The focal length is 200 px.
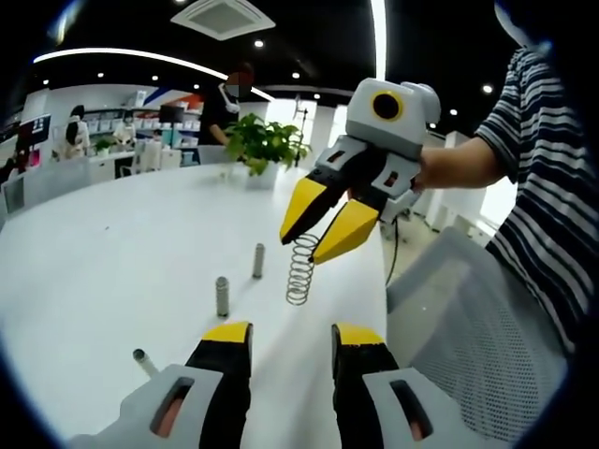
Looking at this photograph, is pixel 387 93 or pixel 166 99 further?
pixel 166 99

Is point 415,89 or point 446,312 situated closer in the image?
point 415,89

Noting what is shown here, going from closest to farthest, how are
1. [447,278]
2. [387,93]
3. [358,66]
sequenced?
[387,93] < [447,278] < [358,66]

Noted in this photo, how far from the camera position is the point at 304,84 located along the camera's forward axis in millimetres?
3897

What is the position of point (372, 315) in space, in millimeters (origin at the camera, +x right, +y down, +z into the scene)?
(112, 124, 262)

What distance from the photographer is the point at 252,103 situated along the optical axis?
16.033 ft

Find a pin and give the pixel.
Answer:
(221, 296)

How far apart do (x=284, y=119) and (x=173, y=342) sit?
581.2 centimetres

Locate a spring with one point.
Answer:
(301, 269)

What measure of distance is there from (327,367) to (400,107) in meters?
0.260

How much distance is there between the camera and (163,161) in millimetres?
2312

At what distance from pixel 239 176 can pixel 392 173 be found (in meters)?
0.995

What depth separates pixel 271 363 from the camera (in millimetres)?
172

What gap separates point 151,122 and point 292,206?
4986 millimetres

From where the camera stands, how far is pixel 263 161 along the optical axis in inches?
30.27

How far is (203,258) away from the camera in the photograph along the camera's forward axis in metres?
0.314

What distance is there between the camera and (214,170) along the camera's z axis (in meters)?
1.116

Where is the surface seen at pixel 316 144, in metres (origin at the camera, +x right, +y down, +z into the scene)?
(0.528, -2.301, 4.838)

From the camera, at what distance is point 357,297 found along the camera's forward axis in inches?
11.71
